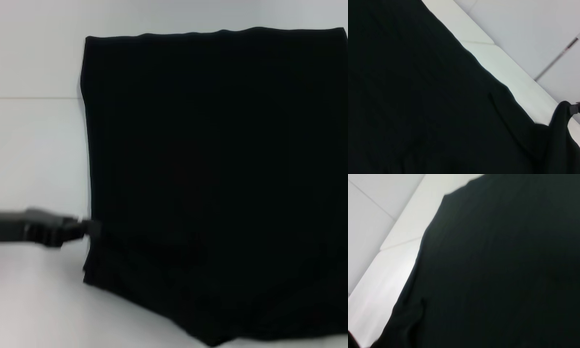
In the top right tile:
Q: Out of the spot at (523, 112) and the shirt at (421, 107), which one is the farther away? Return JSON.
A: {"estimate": "spot at (523, 112)"}
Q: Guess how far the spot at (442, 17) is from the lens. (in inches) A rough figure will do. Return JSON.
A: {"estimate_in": 29}
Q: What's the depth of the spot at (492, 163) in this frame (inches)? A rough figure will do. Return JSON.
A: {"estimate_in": 15}
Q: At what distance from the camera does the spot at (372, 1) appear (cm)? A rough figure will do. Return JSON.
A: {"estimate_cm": 51}
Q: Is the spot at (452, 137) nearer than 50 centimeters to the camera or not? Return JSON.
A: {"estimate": true}
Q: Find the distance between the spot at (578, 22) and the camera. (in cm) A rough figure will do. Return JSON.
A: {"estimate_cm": 79}
